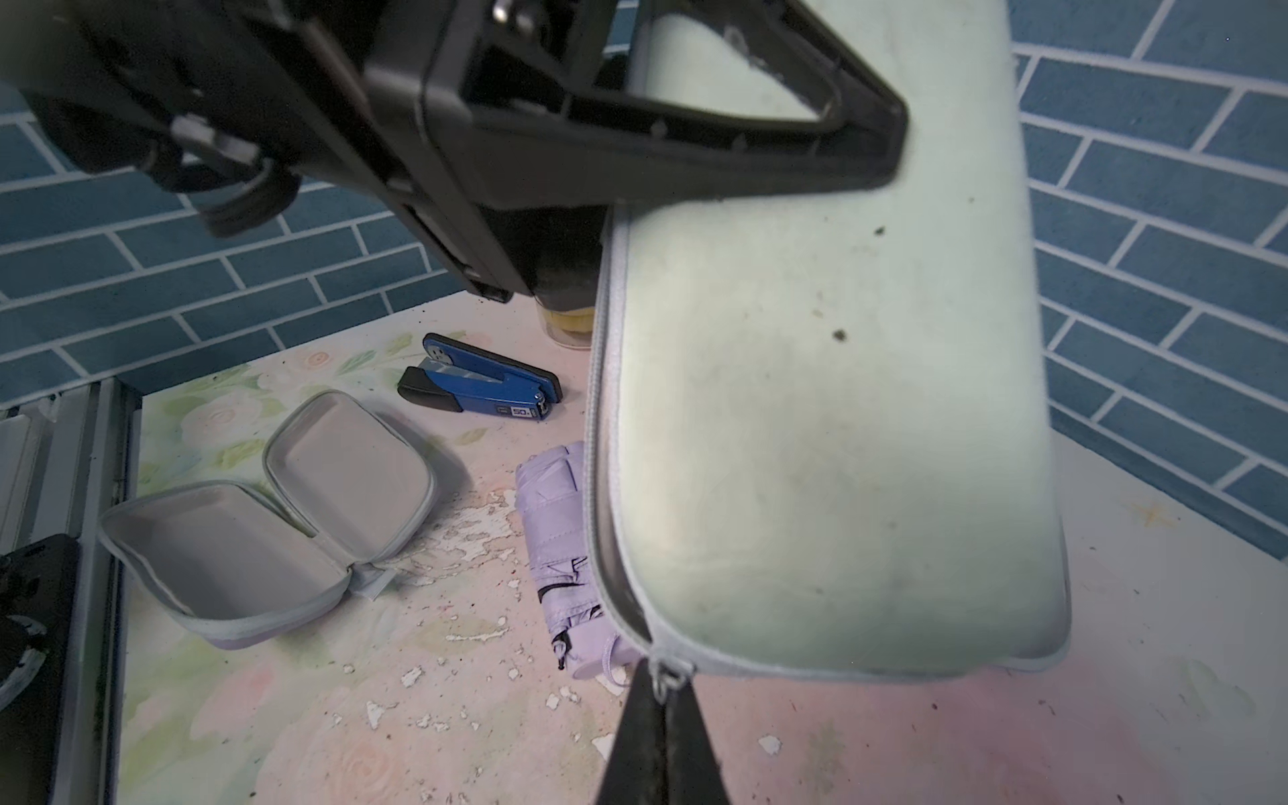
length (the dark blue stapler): 5.6 inches
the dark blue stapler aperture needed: 2.2 inches
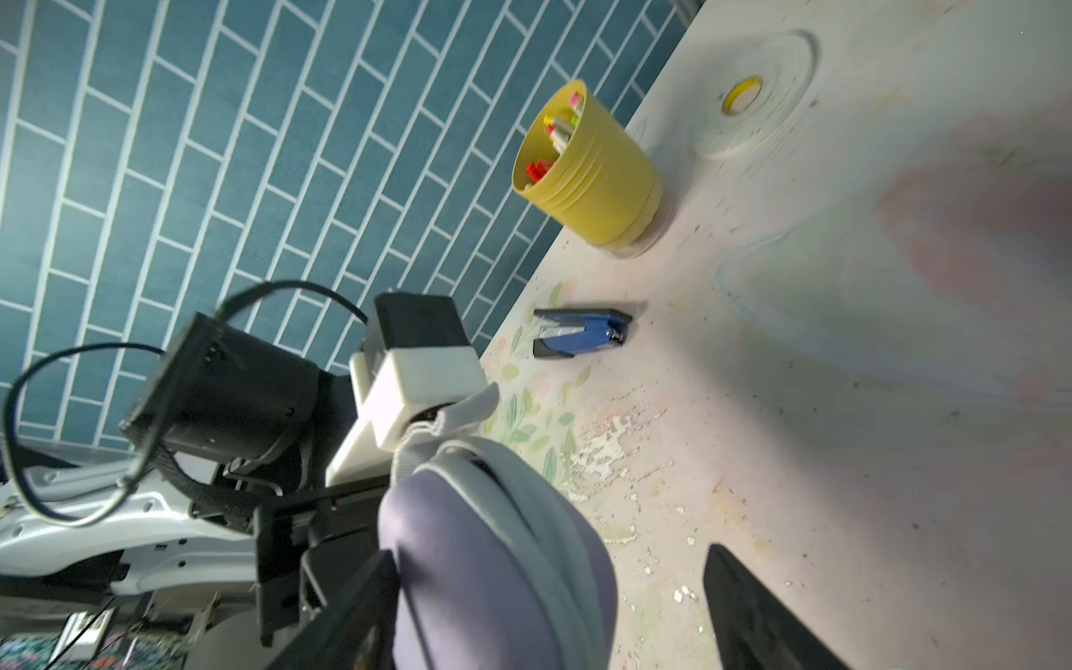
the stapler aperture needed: 1.9 inches
